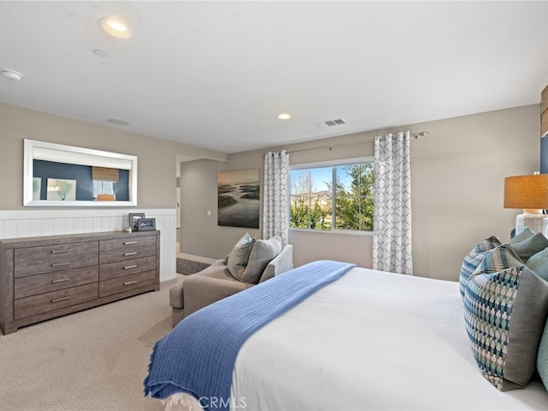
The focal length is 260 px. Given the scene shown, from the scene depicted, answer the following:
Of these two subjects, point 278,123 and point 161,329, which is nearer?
point 161,329

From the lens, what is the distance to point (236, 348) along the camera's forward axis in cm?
115

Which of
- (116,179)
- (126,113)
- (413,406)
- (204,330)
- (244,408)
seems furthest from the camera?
(116,179)

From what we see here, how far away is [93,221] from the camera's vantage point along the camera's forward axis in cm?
368

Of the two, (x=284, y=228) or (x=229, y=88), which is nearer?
(x=229, y=88)

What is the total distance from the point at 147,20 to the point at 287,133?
8.90ft

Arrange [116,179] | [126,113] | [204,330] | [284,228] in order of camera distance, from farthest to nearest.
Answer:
[284,228], [116,179], [126,113], [204,330]

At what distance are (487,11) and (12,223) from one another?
4.69m

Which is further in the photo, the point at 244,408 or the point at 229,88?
the point at 229,88

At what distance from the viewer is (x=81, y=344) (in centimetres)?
244

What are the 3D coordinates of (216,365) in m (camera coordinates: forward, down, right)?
(1.15, 0.71, -0.25)

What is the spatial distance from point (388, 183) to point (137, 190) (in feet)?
12.6

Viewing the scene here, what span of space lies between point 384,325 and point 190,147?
4578 millimetres

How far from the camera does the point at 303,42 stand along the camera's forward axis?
1.81 metres

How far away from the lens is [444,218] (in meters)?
3.36

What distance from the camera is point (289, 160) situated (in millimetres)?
4834

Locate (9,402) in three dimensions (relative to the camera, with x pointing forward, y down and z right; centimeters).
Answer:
(175, 129, -173)

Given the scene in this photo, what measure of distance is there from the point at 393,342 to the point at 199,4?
2032 millimetres

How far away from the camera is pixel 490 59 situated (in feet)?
6.51

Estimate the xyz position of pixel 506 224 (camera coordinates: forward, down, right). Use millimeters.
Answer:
(3005, 222, 2745)

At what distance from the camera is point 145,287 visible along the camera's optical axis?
3798mm

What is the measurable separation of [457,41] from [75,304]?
448cm

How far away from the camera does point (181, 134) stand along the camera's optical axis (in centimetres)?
428
